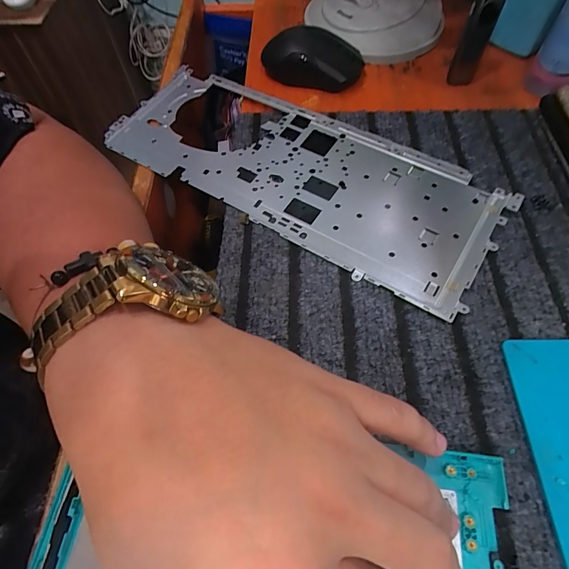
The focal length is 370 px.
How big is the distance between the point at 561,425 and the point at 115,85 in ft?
4.281

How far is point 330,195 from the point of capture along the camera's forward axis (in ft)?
0.967

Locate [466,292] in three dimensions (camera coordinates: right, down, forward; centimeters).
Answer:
(12.3, 0.6, 25.0)

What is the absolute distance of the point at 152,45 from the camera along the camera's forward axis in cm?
127.2

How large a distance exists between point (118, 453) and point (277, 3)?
57.6cm

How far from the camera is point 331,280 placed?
0.261 meters

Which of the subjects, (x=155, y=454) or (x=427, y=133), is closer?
(x=155, y=454)

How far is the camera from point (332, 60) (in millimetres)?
350

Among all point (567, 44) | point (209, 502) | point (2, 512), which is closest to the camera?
point (209, 502)

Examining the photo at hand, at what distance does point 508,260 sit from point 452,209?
54 mm

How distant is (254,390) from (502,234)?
9.27 inches

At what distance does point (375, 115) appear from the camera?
347 millimetres

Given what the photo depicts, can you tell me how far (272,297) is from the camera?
0.838ft

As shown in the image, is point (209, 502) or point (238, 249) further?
point (238, 249)

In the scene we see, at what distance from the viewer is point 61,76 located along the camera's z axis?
3.000 ft

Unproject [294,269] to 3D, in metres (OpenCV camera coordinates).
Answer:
(0.007, -0.011, 0.266)

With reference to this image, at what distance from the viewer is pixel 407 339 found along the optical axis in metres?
0.237

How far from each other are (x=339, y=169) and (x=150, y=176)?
161 millimetres

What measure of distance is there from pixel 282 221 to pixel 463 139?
0.185 meters

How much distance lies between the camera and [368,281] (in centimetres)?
25.8

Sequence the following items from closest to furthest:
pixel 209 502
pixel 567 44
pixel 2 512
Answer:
pixel 209 502
pixel 2 512
pixel 567 44

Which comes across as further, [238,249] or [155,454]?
[238,249]

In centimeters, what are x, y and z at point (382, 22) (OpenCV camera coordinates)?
(10.5, -28.0, 39.7)
